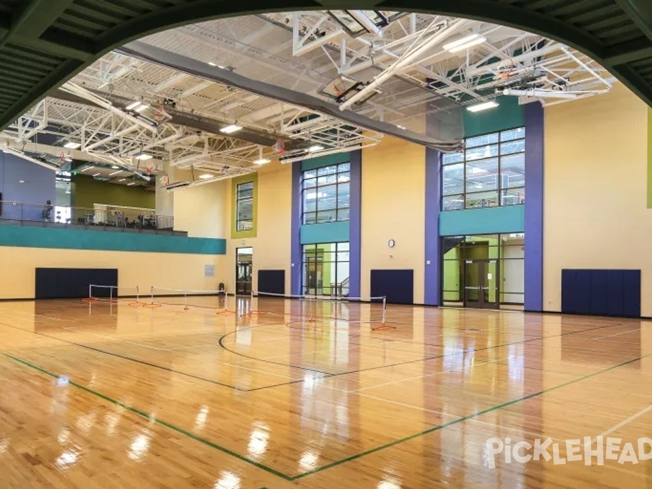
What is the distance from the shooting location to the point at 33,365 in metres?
8.86

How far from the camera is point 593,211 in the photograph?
771 inches

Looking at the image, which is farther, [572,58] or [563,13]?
[572,58]

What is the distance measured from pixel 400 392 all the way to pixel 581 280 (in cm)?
1585

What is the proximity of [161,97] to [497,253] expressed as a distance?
634 inches

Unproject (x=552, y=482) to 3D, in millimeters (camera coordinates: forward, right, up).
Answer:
(3894, 1742, -1828)

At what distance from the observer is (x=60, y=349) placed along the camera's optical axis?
34.9 ft

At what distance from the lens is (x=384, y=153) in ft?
87.6

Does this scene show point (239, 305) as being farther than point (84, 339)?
Yes

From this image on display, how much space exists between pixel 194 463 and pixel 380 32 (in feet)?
33.1

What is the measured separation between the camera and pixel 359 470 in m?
4.14

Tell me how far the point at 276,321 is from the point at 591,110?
14.4 meters

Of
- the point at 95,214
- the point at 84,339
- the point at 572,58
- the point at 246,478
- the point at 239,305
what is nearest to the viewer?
the point at 246,478

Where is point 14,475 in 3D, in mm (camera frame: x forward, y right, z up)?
(4081, -2443, -1809)

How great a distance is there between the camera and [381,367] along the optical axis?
8737 millimetres

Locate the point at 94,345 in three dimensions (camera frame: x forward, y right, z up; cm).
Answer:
(1126, -503, -220)

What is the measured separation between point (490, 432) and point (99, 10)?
17.2 feet

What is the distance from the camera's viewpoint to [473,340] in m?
12.3

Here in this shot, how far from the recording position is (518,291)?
86.7ft

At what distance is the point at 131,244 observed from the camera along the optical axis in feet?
104

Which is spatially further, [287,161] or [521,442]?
[287,161]

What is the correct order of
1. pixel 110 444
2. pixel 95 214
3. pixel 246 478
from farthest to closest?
pixel 95 214 > pixel 110 444 > pixel 246 478

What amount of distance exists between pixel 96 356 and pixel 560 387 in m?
8.10
